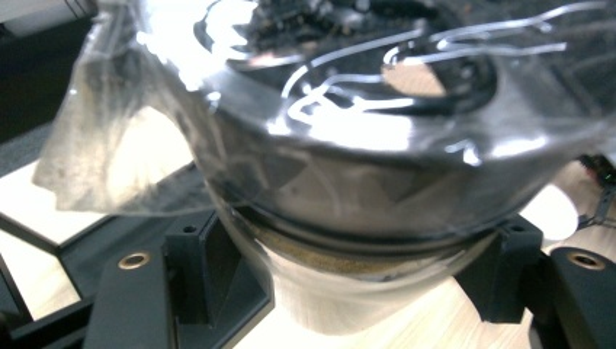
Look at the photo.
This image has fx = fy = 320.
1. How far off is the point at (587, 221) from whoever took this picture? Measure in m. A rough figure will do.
0.44
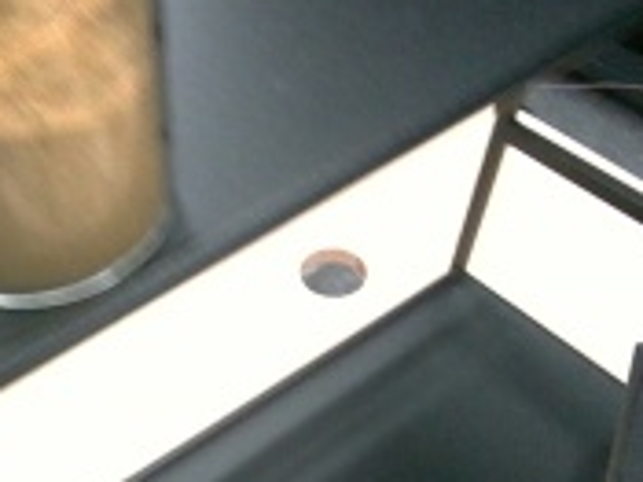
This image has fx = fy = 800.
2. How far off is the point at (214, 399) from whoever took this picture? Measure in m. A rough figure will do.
0.53
